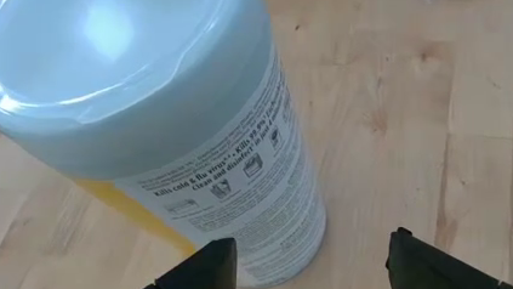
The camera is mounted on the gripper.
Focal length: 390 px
- For the white cylinder located at 150,125, what's the left/right correction for the gripper (mm)? A rough figure will do. Format: JSON Positive means right.
- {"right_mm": -47}
- What is the depth value of the white cylinder located at 150,125 (mm)? A rough figure will do. Format: JSON
- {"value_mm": 119}
